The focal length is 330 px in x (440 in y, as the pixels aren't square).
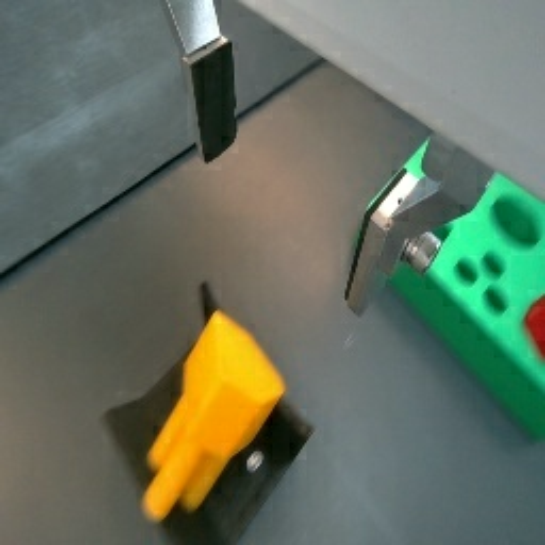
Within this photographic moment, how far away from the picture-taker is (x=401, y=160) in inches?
18.00

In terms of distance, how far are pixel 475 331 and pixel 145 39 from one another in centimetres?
42.6

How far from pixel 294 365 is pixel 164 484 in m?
0.15

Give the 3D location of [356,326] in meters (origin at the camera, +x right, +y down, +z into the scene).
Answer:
(0.094, 0.043, 0.347)

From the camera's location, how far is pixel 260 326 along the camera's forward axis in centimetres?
33.7

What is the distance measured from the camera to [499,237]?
348 mm

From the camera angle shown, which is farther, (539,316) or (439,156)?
(539,316)

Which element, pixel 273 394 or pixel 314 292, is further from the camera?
pixel 314 292

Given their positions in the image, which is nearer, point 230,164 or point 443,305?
point 443,305

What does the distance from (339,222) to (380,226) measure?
0.30m

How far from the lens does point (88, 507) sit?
0.854 ft

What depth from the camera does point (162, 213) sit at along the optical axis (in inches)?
15.06

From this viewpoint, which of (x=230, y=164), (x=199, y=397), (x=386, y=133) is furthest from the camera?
(x=386, y=133)

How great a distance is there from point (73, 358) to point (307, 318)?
22.7cm

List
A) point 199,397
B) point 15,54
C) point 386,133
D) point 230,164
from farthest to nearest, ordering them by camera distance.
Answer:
point 386,133 → point 230,164 → point 15,54 → point 199,397

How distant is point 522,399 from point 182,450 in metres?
0.31

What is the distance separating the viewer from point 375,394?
31.9 cm

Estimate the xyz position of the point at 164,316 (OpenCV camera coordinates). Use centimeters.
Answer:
(-10.1, 3.3, 33.2)

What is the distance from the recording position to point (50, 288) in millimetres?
333

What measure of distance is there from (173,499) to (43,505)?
11.9cm

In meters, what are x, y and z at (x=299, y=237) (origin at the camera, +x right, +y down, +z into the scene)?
(0.038, -0.031, 0.388)

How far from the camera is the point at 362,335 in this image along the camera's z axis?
0.34 m

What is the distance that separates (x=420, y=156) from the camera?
0.39 metres
